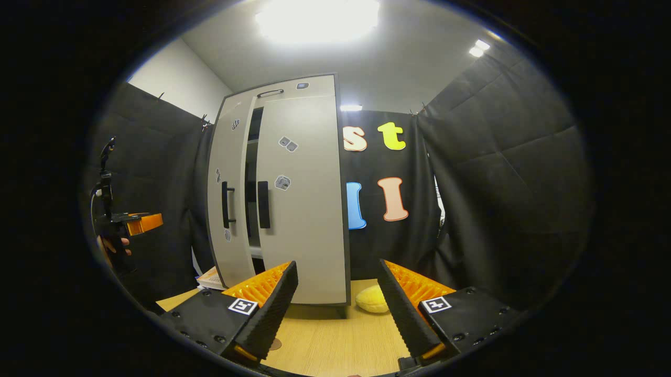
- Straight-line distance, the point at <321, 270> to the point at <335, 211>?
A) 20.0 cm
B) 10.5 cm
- A
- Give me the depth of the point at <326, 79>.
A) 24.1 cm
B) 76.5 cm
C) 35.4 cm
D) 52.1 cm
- D
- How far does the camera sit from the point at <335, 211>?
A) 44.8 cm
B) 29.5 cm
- A
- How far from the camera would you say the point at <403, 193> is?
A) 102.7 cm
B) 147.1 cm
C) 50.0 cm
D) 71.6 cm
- A
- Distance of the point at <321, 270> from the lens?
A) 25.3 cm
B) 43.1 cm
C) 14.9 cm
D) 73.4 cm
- B
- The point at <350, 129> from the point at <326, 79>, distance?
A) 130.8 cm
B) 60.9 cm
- B
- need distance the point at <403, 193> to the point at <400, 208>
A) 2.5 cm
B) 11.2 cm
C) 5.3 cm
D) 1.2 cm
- B
